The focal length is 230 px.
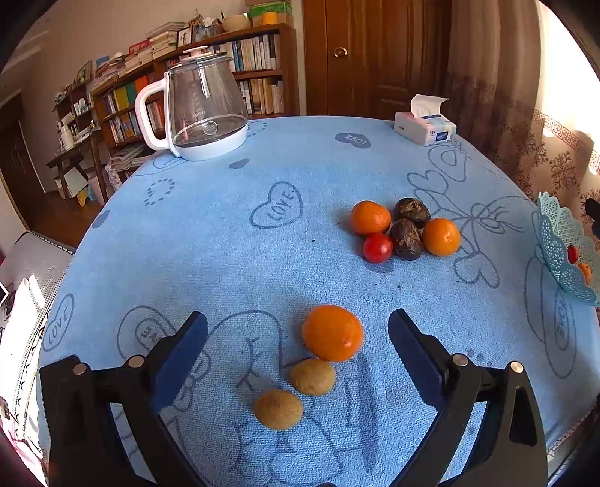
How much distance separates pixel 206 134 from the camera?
1.081ft

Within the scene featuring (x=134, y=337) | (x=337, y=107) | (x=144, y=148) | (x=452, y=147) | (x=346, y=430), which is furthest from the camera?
(x=144, y=148)

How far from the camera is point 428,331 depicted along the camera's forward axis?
15.4 cm

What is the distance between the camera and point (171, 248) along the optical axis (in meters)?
0.22

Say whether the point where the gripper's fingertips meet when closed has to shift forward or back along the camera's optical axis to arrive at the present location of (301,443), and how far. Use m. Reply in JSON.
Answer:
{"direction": "back", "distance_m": 0.026}

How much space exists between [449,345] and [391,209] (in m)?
0.17

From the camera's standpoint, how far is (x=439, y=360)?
0.07 m

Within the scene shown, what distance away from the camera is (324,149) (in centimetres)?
35.8

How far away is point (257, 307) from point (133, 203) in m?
0.26

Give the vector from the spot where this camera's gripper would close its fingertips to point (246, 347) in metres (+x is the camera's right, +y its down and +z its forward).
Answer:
(-0.037, 0.039, 0.025)

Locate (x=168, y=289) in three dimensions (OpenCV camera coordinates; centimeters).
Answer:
(-12.0, 4.0, 18.8)

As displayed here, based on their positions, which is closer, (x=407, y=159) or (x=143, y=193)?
(x=143, y=193)

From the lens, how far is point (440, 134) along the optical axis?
0.38 metres

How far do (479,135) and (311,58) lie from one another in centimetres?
97.6

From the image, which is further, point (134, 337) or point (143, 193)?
point (143, 193)

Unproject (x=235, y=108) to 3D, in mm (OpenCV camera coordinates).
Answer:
(-112, -250, 351)

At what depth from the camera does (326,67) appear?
3.321 feet

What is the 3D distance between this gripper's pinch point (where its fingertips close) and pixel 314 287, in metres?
0.06

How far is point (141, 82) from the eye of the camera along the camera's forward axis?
101.9 cm

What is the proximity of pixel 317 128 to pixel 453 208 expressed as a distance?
0.31 metres

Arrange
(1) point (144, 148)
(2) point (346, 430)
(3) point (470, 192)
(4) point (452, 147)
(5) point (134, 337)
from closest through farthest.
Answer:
(2) point (346, 430) < (5) point (134, 337) < (3) point (470, 192) < (4) point (452, 147) < (1) point (144, 148)

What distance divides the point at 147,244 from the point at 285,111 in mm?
1131

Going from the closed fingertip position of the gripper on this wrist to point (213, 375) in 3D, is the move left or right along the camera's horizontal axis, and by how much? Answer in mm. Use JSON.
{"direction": "left", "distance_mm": 60}

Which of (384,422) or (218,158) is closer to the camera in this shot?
(384,422)

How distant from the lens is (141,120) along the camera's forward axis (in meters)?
0.29

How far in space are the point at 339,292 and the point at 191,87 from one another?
1.260ft

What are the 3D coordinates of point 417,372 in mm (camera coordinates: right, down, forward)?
(48, 50, 74)
